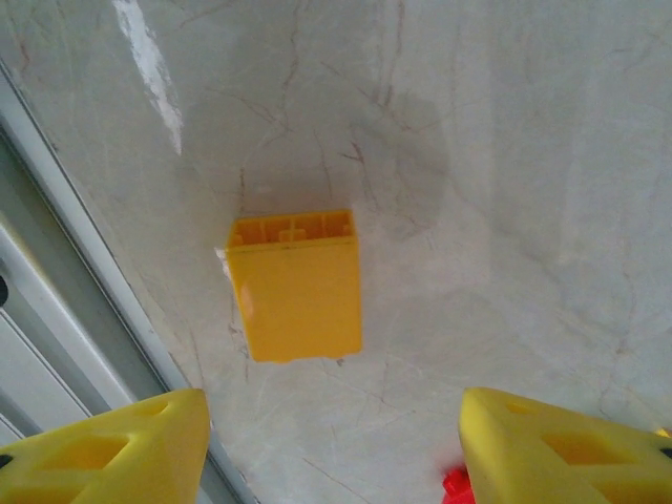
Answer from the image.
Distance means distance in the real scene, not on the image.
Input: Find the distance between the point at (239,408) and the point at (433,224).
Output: approximately 9.6 cm
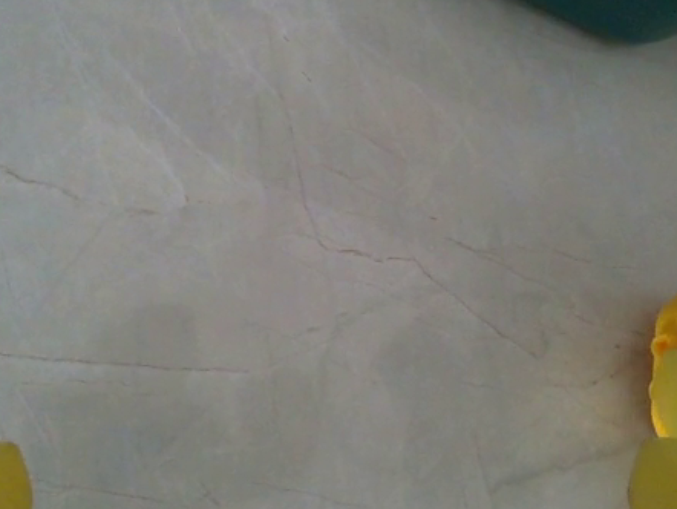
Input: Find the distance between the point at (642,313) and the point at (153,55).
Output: approximately 21.1 cm
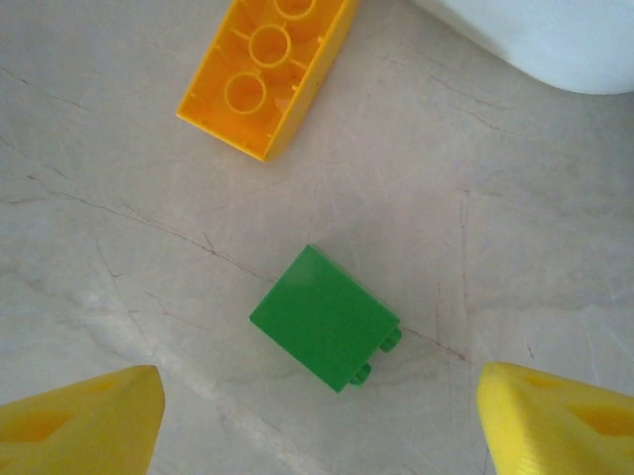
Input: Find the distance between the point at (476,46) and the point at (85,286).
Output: approximately 16.5 cm
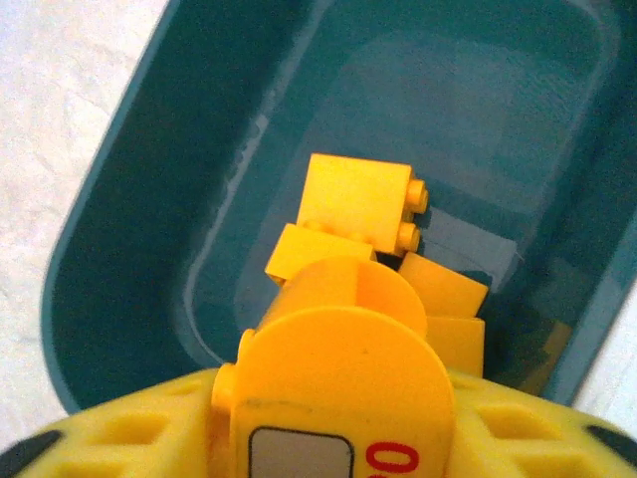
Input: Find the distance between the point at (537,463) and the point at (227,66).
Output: approximately 17.2 cm
